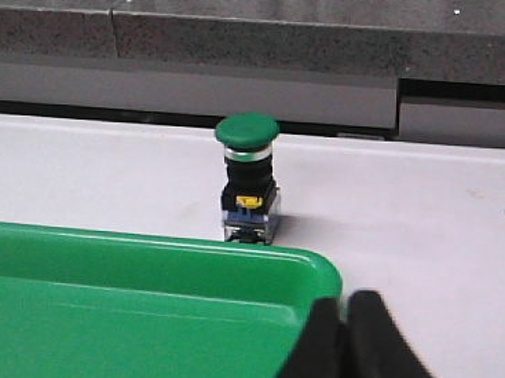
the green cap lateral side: left
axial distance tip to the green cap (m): 0.282
